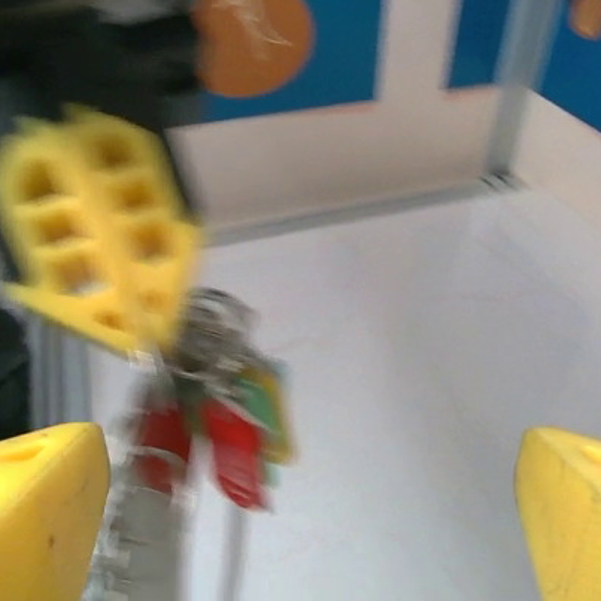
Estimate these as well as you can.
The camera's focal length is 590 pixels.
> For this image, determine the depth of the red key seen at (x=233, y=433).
Looks like 17.6 cm.
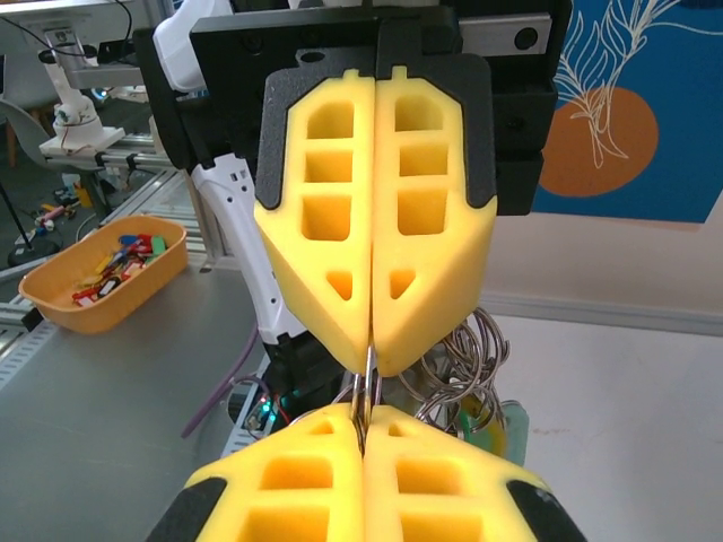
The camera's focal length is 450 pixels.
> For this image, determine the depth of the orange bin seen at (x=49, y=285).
Looks like 70.6 cm.
